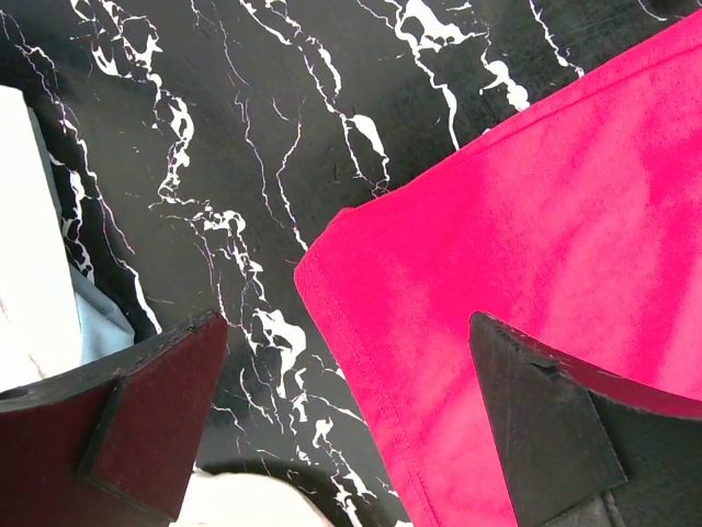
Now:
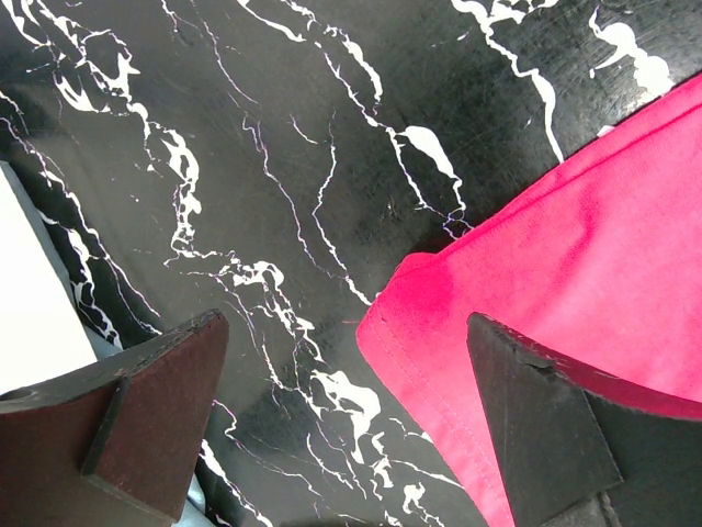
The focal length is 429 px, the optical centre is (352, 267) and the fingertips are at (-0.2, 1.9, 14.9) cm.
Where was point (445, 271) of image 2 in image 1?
[368, 225]
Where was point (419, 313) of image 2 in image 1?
[346, 261]
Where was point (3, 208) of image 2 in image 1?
[23, 146]
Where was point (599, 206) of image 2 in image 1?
[477, 182]
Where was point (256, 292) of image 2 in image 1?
[220, 237]
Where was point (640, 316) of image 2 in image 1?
[503, 272]
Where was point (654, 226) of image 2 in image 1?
[512, 201]
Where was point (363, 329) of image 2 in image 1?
[301, 272]
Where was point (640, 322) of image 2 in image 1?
[503, 277]
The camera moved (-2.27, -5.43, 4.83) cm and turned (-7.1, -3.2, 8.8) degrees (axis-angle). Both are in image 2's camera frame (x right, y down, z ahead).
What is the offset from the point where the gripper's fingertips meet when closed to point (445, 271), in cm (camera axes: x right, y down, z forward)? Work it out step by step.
Same point in image 1: (368, 225)
Lens distortion: small
Corrected for the turn = (368, 225) rotated by (7.1, 3.2, -8.8) degrees = (382, 166)
Disparity in y = 166 - 271 = -105 px
Pixels from centre = 166 - 267 = -101 px
Depth = (focal length · move down - pixels from centre · move ahead) / disparity = (429 · (-5.43) - (-101) · 4.83) / (-105) = (-2329.47 - (-487.83)) / (-105) = -1841.64 / (-105) = 17.5 cm
Right of the camera = (x - centre x) · depth / focal length = (445 - 352) · 17.5 / 429 = 3.8 cm
Down from the camera = (y - centre y) · depth / focal length = (271 - 267) · 17.5 / 429 = 0.2 cm
From the fingertips = (right, down, depth) - fingertips = (3.8, 0.2, 17.5) - (-0.2, 1.9, 14.9) = (4.0, -1.7, 2.6) cm
Is that point where the fingertips would close? no
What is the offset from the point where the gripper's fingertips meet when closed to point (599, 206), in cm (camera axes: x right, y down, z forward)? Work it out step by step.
Same point in image 1: (477, 182)
Lens distortion: small
Corrected for the turn = (477, 182) rotated by (7.1, 3.2, -8.8) degrees = (489, 102)
Disparity in x = 489 - 599 = -110 px
Pixels from centre = 489 - 352 = 137 px
Depth = (focal length · move right - pixels from centre · move ahead) / disparity = (429 · (-2.27) - 137 · 4.83) / (-110) = (-973.83 - 661.71) / (-110) = -1635.54 / (-110) = 14.9 cm
Right of the camera = (x - centre x) · depth / focal length = (599 - 352) · 14.9 / 429 = 8.6 cm
Down from the camera = (y - centre y) · depth / focal length = (206 - 267) · 14.9 / 429 = -2.1 cm
From the fingertips = (right, down, depth) - fingertips = (8.6, -2.1, 14.9) - (-0.2, 1.9, 14.9) = (8.8, -4.0, 0.0) cm
Is that point where the fingertips would close? no
